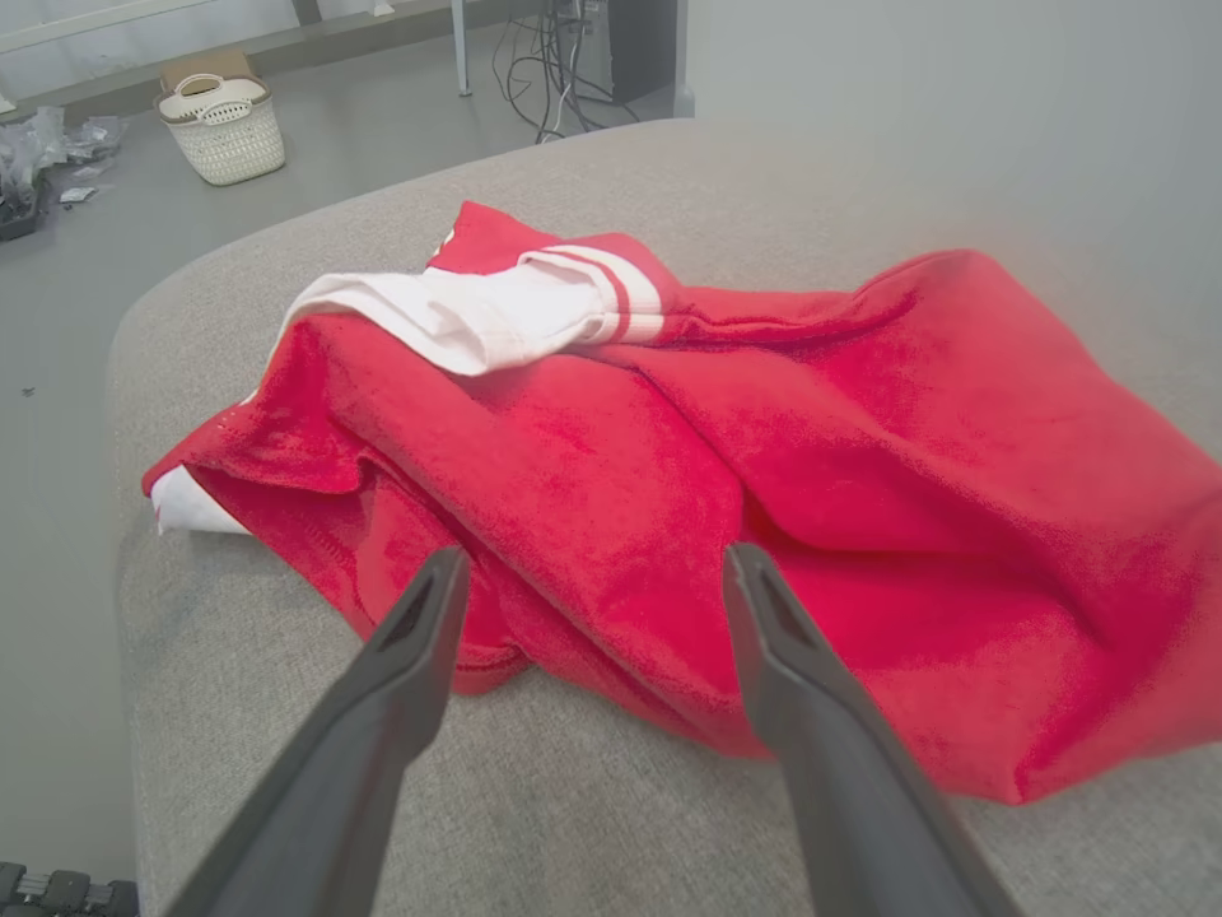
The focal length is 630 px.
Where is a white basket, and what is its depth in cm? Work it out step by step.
Pixel: (223, 119)
Endpoints: (177, 141), (272, 109)
Size in pixels = √((272 - 177)² + (141 - 109)²) = 100 px
True size ≈ 19.9 cm
Distance from the camera = focal length × true size / size in pixels = 630 × 19.9 / 100 = 125.4 cm
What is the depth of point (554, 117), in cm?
156.2
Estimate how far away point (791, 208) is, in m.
0.356
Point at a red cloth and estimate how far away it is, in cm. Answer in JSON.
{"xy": [1031, 536], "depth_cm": 12.9}
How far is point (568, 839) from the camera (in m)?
0.151
